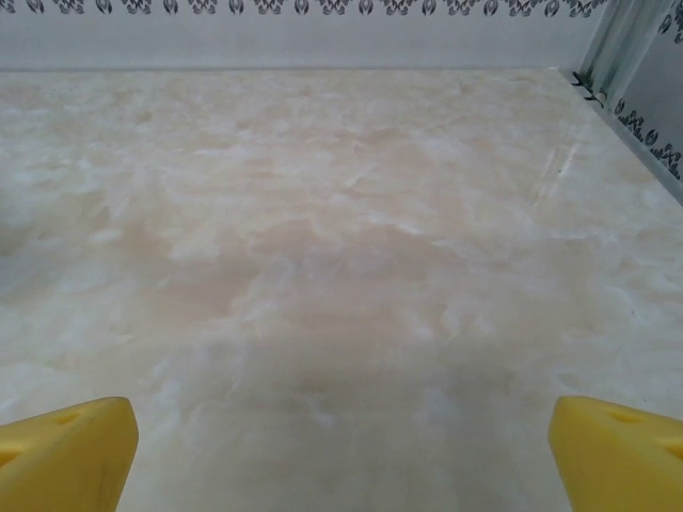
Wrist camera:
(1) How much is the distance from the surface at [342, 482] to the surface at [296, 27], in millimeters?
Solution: Somewhere around 394 millimeters.
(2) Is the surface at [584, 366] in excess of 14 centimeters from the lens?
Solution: Yes.
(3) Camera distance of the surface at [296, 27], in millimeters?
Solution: I'd say 399 millimeters.
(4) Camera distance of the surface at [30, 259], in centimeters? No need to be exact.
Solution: Roughly 23 centimeters.
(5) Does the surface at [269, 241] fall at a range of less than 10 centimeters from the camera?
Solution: No.
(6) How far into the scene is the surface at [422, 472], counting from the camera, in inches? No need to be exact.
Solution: The surface at [422, 472] sits about 6 inches away.
